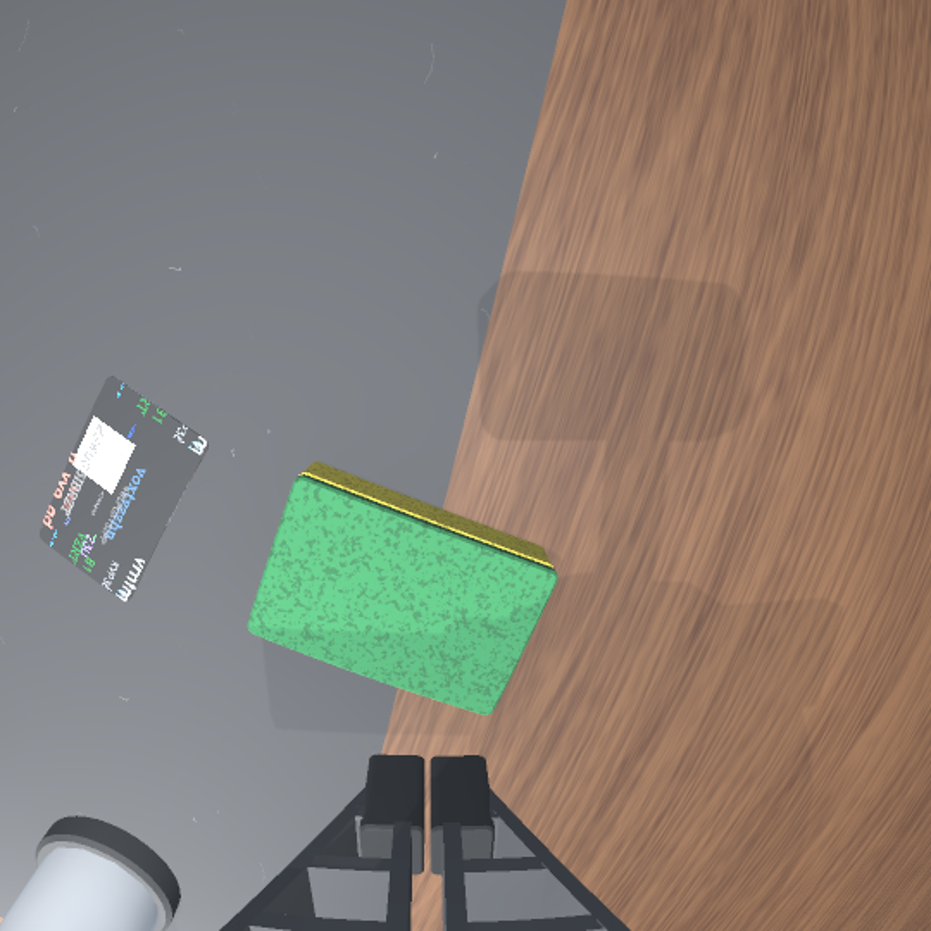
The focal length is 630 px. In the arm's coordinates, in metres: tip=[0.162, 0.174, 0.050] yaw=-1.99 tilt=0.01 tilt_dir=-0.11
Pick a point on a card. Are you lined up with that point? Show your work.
Card: pixel (121, 487)
Going straight down, the gripper lands at: (429, 583)
Offset right in the picture ≈ -0.130 m
Offset up in the picture ≈ 0.025 m
Picture right, in the arm's axes = (cos(yaw), sin(yaw)) = (cos(-1.99), sin(-1.99)) = (-0.407, -0.913)
Picture up, in the arm's axes = (-sin(yaw), cos(yaw)) = (0.913, -0.407)
Move = offset right × picture right + offset up × picture up = -0.130 × (-0.407, -0.913) + 0.025 × (0.913, -0.407) = (0.076, 0.109) m
Goal = tip + move = (0.162, 0.174) + (0.076, 0.109) = (0.238, 0.283) m
Length of the move = √(0.076² + 0.109²) = 0.133 m
Lined up (within 0.02 m)? 0.133 ≥ 0.02, so no
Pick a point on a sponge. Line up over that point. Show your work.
Sponge: pixel (400, 590)
Going straight down, the gripper lands at: (429, 583)
Offset right in the picture ≈ -0.010 m
Offset up in the picture ≈ -0.002 m
Picture right, in the arm's axes = (cos(yaw), sin(yaw)) = (cos(-1.99), sin(-1.99)) = (-0.407, -0.913)
Picture up, in the arm's axes = (-sin(yaw), cos(yaw)) = (0.913, -0.407)
Move = offset right × picture right + offset up × picture up = -0.010 × (-0.407, -0.913) + (-0.002) × (0.913, -0.407) = (0.002, 0.010) m
Goal = tip + move = (0.162, 0.174) + (0.002, 0.010) = (0.164, 0.184) m
Length of the move = √(0.002² + 0.010²) = 0.010 m
Lined up to begin with (within 0.02 m)? 0.010 < 0.02, so yes
